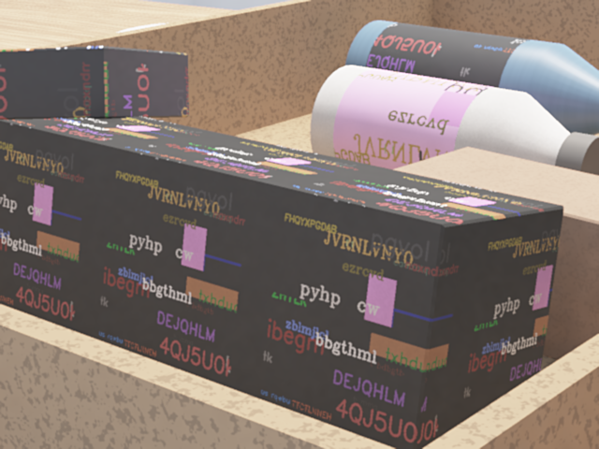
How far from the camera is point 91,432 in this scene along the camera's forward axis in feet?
1.007

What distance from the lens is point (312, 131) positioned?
67.1cm

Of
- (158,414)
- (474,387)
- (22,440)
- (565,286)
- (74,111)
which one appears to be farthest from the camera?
(74,111)

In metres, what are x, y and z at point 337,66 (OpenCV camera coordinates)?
(0.024, -0.102, 0.850)

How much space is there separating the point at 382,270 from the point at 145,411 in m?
0.110

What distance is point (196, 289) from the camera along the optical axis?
0.429 meters

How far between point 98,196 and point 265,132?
34.5 cm

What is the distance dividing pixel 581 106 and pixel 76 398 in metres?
0.464

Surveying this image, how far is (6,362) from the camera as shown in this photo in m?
0.322

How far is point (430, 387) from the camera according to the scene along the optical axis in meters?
0.380

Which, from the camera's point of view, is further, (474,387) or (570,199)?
(570,199)

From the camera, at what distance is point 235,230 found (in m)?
0.416

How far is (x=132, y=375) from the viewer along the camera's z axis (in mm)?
292

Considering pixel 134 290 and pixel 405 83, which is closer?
pixel 134 290

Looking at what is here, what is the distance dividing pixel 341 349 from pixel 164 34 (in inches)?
14.47

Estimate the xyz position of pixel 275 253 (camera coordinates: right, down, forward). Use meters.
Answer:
(-0.007, 0.009, 0.407)

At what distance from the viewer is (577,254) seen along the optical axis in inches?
18.02
